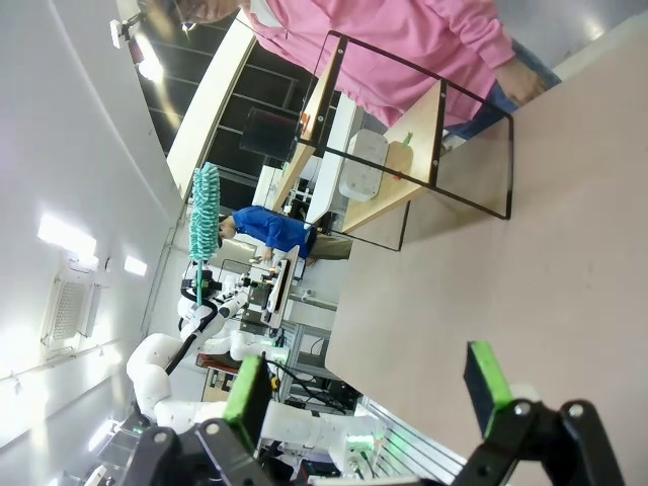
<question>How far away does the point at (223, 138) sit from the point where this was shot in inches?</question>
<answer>about 214.6 inches</answer>
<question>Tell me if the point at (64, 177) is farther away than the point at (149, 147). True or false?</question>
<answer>false</answer>
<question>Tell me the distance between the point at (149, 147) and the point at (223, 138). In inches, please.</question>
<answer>about 79.0 inches</answer>
